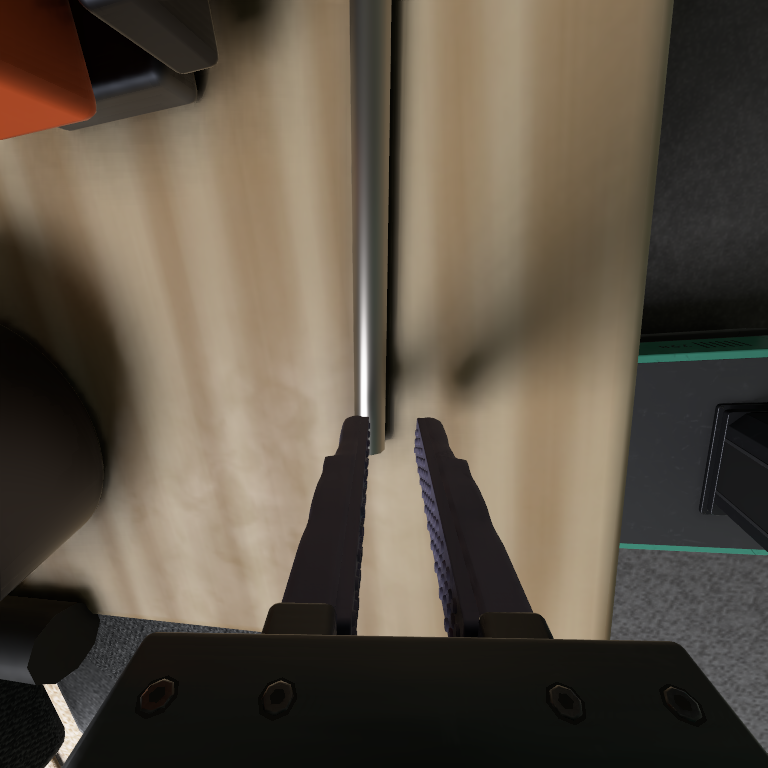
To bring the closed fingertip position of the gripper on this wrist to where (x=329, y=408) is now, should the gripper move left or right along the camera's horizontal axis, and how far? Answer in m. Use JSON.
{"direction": "left", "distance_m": 0.033}

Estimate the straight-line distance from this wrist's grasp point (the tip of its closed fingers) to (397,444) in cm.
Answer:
3.3

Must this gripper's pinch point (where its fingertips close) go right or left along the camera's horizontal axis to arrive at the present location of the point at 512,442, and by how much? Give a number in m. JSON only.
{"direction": "right", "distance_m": 0.061}

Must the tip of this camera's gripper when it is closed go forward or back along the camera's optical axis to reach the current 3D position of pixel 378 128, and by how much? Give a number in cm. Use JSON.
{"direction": "back", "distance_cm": 2.4}

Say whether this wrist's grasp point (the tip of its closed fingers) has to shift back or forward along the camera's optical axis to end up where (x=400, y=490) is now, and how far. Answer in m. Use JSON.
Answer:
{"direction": "forward", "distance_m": 0.039}

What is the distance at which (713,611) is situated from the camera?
99.7 cm

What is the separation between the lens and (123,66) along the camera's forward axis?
5.62 inches

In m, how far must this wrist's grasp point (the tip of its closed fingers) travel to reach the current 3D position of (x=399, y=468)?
0.043

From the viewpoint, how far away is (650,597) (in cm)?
102.0

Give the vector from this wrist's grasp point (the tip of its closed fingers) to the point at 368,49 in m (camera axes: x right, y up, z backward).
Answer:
(-0.009, 0.145, 0.032)

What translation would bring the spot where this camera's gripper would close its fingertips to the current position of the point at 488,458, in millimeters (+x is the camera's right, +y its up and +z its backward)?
(50, -16, -23)

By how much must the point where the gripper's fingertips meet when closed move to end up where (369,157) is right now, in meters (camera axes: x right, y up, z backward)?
(-0.009, 0.112, 0.022)

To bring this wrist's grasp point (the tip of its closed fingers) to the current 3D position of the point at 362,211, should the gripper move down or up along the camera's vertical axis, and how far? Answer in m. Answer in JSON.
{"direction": "up", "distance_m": 0.094}

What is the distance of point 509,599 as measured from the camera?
2.90 inches

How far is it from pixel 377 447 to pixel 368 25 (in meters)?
0.170

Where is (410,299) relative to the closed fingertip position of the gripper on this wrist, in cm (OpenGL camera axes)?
(0.9, 6.2, -0.7)

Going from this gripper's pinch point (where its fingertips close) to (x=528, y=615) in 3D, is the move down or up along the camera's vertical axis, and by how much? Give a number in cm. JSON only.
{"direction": "down", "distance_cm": 2.1}

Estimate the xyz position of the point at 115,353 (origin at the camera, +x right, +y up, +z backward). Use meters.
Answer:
(-0.157, 0.018, -0.214)
